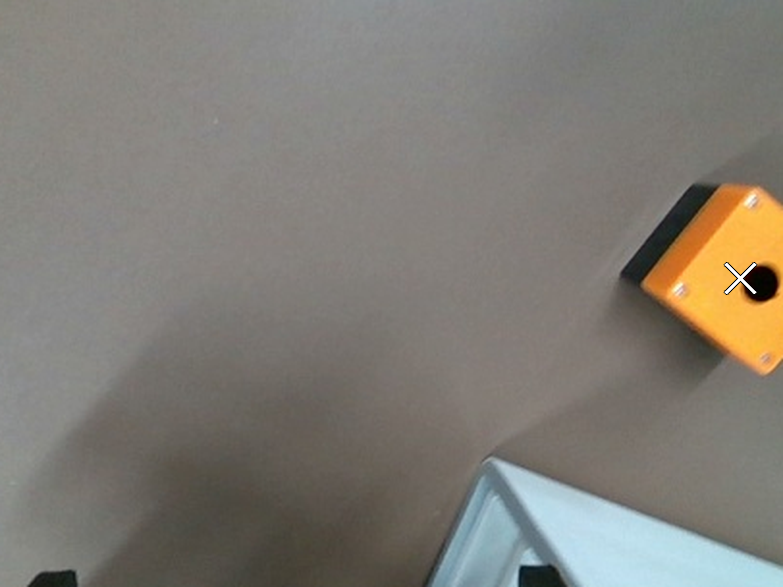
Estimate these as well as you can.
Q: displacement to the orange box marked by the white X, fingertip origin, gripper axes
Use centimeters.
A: 22.2 right; 4.9 up; 23.6 forward
